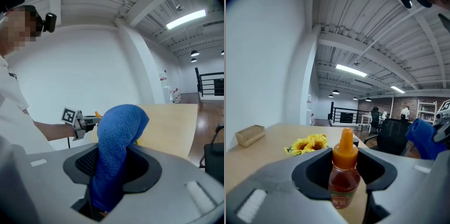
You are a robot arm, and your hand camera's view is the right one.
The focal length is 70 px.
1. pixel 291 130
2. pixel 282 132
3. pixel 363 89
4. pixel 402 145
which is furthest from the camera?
pixel 363 89

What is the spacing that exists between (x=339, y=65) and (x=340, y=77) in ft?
6.409

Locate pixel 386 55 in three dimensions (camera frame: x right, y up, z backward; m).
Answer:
(1.540, 1.846, -1.595)

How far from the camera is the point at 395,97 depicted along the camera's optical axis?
4.020 meters

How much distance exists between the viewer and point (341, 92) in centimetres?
469.4

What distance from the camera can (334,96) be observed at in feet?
15.453

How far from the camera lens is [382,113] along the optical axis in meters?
3.208

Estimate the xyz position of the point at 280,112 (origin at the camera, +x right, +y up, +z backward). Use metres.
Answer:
(-0.839, -0.010, -0.852)

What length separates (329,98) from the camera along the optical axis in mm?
4731

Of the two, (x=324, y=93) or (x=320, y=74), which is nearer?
(x=320, y=74)

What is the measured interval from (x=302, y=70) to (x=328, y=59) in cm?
206.8

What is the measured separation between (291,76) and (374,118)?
2.960m

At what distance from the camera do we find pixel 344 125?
369.5 cm

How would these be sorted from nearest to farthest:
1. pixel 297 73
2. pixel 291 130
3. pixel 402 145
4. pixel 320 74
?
pixel 291 130 → pixel 402 145 → pixel 297 73 → pixel 320 74

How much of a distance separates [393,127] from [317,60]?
11.564 feet

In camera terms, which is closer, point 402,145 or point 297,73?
point 402,145

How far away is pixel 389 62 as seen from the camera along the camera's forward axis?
65.19 inches

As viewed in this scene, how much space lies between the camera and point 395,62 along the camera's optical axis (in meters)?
1.725

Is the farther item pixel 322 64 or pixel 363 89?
pixel 363 89

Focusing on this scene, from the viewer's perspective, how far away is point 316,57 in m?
2.418

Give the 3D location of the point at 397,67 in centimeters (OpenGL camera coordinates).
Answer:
(208.9, 158.3, -175.4)

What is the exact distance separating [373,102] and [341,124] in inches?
131.71

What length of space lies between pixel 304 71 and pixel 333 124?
114.46 inches
